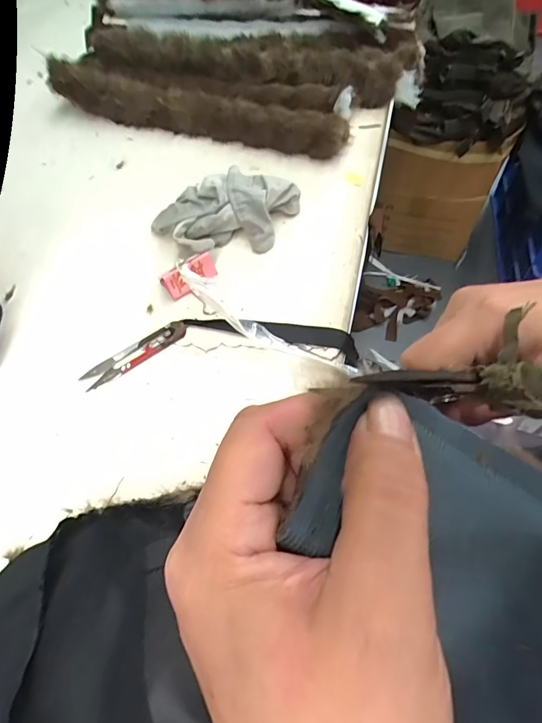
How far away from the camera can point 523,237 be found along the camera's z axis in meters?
1.16

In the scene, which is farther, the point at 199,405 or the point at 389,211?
the point at 389,211

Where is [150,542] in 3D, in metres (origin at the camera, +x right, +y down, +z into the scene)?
(-0.060, 0.089, 0.213)

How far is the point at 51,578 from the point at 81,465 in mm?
130

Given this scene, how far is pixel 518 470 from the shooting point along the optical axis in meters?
0.13

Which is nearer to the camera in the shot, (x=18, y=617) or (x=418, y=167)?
(x=18, y=617)

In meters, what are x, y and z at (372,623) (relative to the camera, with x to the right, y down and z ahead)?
(0.021, 0.055, 0.090)

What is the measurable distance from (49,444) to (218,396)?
14.2 cm

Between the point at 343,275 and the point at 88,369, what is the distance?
252 millimetres

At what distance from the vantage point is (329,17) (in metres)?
0.57

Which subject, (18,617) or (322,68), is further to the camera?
(322,68)

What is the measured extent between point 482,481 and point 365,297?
1.24m

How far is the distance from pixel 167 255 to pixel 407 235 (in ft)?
3.78

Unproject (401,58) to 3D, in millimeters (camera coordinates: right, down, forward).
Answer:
(161, -373, 532)

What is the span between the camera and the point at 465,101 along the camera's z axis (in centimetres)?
98.0

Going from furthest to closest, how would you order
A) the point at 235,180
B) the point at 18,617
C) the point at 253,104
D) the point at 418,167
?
the point at 418,167 > the point at 253,104 > the point at 235,180 > the point at 18,617

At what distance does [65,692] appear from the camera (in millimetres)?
193

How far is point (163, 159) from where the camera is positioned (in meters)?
0.54

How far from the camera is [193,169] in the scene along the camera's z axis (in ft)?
1.73

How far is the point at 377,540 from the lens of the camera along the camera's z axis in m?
0.10

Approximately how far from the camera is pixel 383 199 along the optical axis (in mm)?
1300

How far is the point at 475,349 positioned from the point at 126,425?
276 millimetres

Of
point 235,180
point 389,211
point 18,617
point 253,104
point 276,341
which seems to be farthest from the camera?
point 389,211
